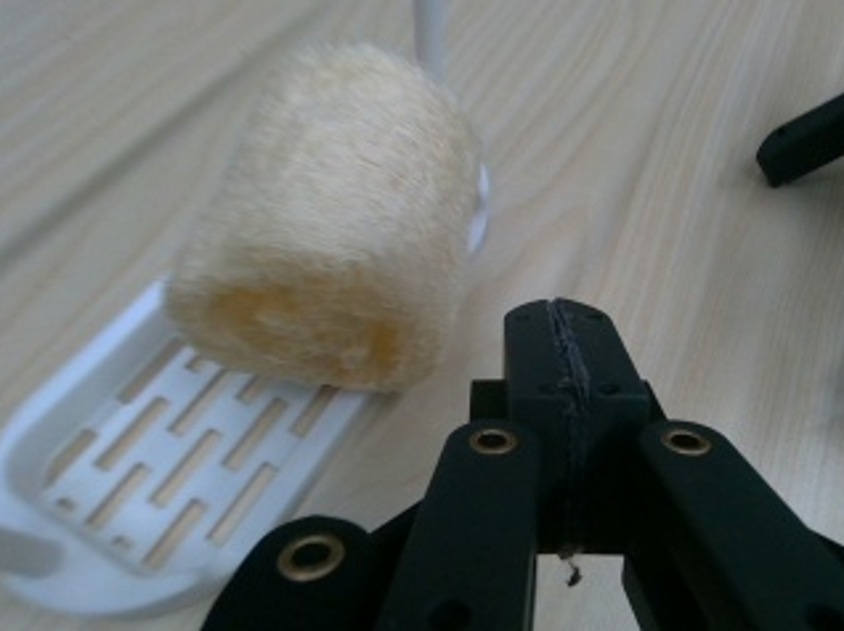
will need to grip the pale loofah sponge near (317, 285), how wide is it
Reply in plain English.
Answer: To grasp the pale loofah sponge near (317, 285), the gripper must open about 5.8 cm.
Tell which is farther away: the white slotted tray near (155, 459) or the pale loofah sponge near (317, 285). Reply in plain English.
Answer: Depth comparison of the white slotted tray near (155, 459) and the pale loofah sponge near (317, 285): the farther is the white slotted tray.
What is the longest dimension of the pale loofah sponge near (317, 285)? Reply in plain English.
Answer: Measured along its longest side, the pale loofah sponge near (317, 285) is about 8.3 cm.
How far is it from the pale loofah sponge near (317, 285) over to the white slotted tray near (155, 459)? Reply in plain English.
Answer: Between the pale loofah sponge near (317, 285) and the white slotted tray near (155, 459), the distance is 7.4 cm.
